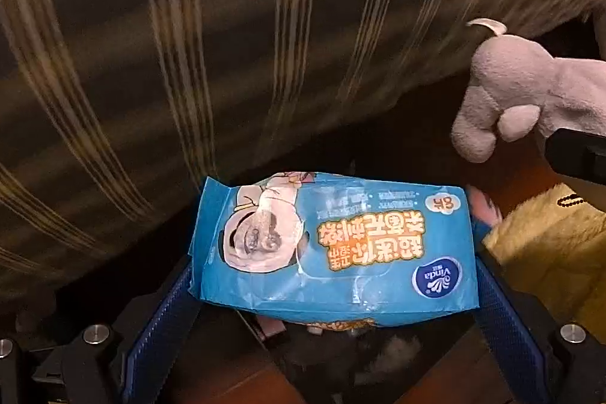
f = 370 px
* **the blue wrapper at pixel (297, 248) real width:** 1.7 in
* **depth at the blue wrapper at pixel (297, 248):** 4.0 in
